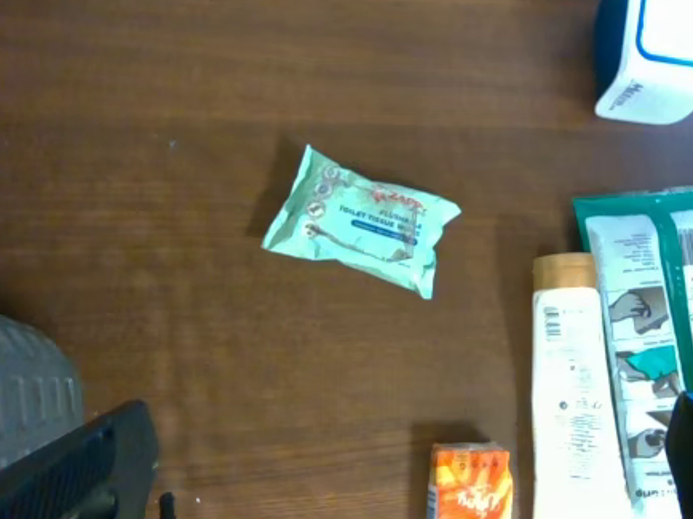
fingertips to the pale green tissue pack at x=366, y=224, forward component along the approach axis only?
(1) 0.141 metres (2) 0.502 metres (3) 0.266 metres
3
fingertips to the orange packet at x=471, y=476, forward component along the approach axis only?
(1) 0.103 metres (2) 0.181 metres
2
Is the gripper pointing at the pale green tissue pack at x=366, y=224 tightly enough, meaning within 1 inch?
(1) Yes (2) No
2
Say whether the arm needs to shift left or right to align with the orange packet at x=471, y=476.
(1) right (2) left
1
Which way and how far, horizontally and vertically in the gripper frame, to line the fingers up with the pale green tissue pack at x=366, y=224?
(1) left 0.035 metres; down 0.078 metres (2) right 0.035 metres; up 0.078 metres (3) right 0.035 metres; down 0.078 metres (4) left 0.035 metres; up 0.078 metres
1
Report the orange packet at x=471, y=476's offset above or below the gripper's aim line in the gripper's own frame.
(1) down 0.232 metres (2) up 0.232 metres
1
